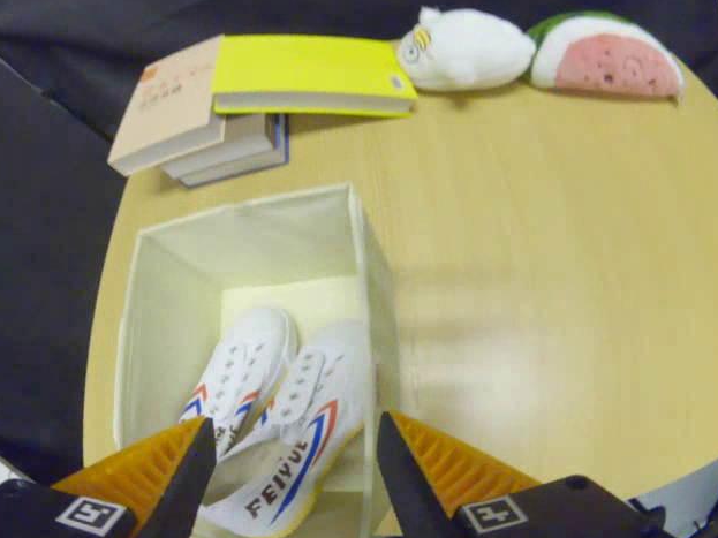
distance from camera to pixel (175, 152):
33.4 cm
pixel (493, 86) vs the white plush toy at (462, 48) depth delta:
6.2 cm
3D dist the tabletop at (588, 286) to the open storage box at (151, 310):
32.9 cm
